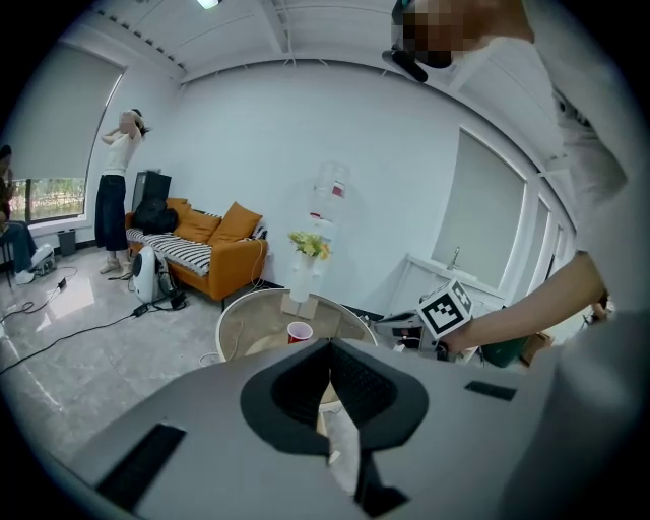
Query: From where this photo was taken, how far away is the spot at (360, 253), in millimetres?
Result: About 1417 mm from the camera.
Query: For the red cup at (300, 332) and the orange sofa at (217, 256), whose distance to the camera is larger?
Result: The orange sofa.
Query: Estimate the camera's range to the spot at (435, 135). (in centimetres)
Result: It's roughly 108 cm from the lens.
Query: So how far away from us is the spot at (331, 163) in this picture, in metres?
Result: About 1.05 m from the camera.
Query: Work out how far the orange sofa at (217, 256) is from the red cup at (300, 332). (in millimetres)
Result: Approximately 778 mm.
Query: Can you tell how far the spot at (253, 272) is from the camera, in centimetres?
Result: The depth is 131 cm.
